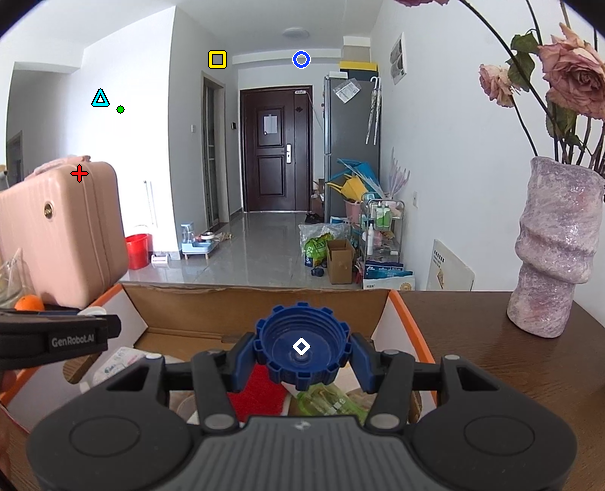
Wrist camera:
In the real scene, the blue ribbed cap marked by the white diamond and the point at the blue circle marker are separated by 4.67 m, point to point.
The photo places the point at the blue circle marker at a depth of 3.42 m.
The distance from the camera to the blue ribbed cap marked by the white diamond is 0.14 m.
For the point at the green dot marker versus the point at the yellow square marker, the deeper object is the point at the yellow square marker.
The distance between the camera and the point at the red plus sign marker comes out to 0.30 m.
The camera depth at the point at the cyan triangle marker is 1.95 m.
